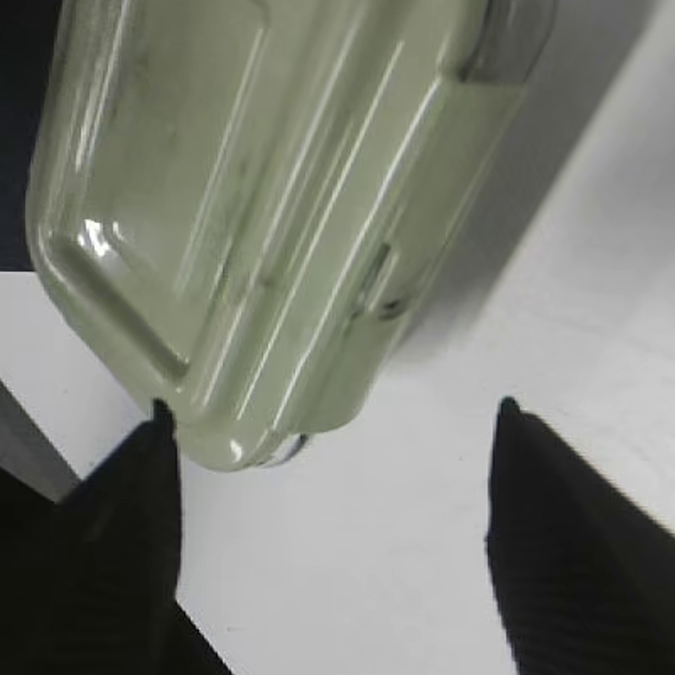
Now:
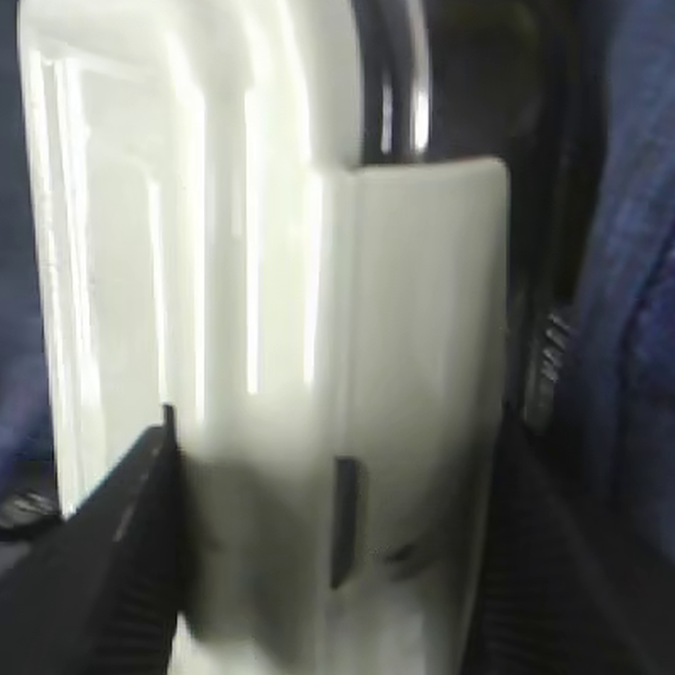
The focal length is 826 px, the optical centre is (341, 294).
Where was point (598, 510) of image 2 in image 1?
on the gripper
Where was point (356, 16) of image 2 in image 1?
out of view
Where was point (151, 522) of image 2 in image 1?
on the gripper
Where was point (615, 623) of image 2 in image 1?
on the gripper
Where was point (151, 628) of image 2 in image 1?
on the gripper
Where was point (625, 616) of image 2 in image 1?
on the gripper
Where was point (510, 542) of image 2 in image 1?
on the gripper
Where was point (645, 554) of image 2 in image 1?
on the gripper
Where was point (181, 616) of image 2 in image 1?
on the gripper
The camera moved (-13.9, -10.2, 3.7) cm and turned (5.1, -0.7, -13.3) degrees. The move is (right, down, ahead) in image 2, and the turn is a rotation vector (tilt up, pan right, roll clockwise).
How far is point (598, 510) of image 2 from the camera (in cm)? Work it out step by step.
Same point in image 1: it moves with the camera, so can't triangulate
Depth ≈ 9.1 cm
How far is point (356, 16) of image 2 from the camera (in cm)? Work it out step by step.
Same point in image 1: out of view, so can't triangulate
Depth ≈ 8.5 cm
